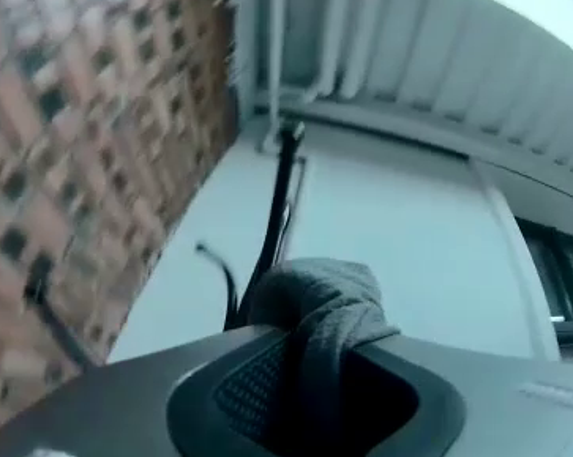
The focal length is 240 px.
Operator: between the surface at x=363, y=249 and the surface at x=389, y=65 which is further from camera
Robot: surface at x=389, y=65
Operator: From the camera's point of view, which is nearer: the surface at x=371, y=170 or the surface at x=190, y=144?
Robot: surface at x=190, y=144
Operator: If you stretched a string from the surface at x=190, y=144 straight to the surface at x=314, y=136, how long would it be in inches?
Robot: 26.9
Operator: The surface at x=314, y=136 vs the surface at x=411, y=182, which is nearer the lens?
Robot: surface at x=411, y=182
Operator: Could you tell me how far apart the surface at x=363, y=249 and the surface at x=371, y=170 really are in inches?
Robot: 18.0
